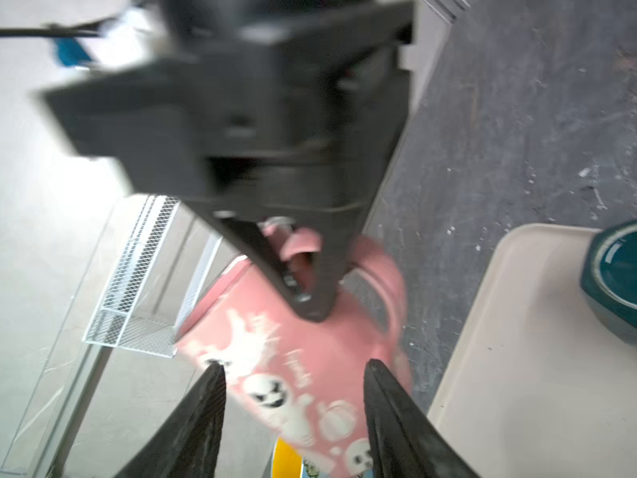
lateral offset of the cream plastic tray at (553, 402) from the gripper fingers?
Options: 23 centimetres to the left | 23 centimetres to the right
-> 23 centimetres to the right
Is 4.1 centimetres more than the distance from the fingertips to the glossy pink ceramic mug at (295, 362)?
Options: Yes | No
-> Yes
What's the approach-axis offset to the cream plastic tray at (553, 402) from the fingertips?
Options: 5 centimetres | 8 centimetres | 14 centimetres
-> 8 centimetres
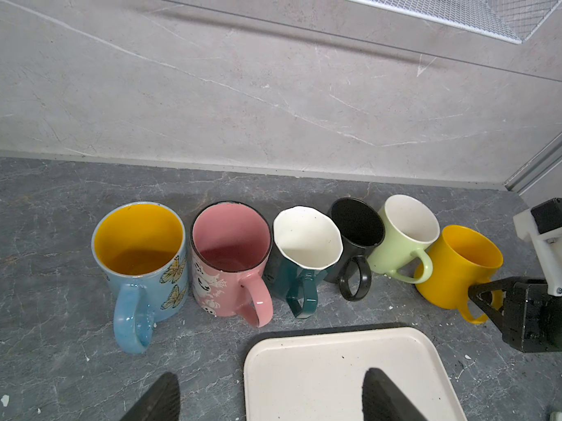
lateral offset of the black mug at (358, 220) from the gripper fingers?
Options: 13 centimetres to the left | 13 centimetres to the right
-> 13 centimetres to the right
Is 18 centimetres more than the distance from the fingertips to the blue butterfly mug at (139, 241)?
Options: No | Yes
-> No
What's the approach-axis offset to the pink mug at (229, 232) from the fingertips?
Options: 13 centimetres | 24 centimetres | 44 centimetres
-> 24 centimetres
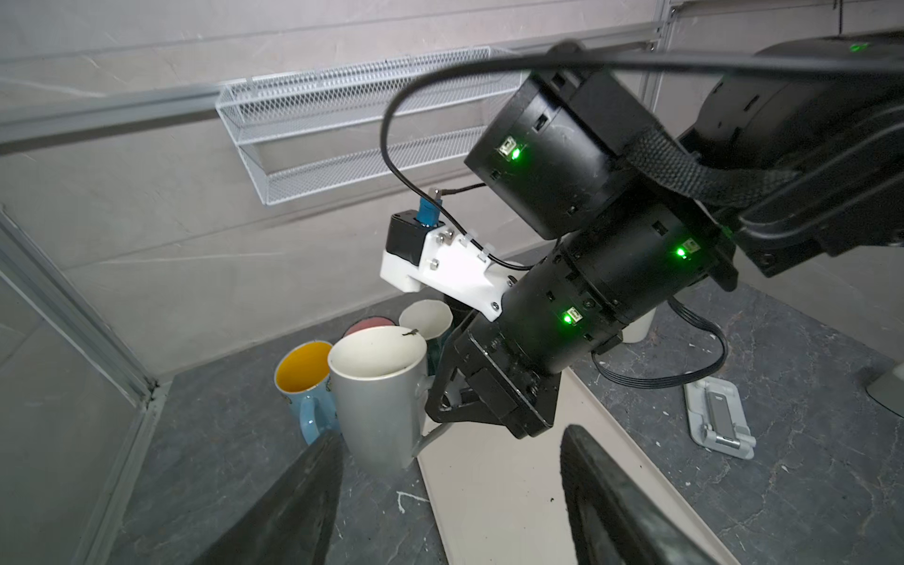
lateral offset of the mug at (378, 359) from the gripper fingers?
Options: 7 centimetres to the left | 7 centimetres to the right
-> 7 centimetres to the left
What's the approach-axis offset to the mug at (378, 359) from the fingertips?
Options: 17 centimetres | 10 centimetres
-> 17 centimetres
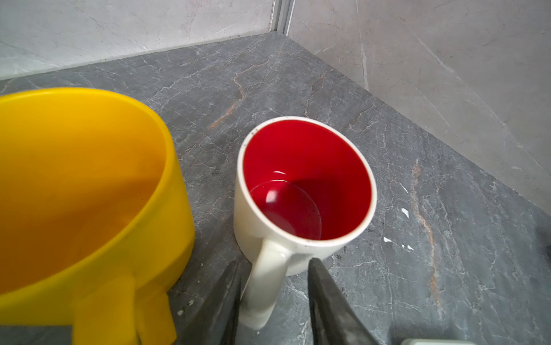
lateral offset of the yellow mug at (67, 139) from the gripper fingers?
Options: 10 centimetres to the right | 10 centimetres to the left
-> 10 centimetres to the left
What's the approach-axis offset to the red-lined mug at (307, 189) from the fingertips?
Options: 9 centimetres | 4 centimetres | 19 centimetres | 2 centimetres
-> 9 centimetres
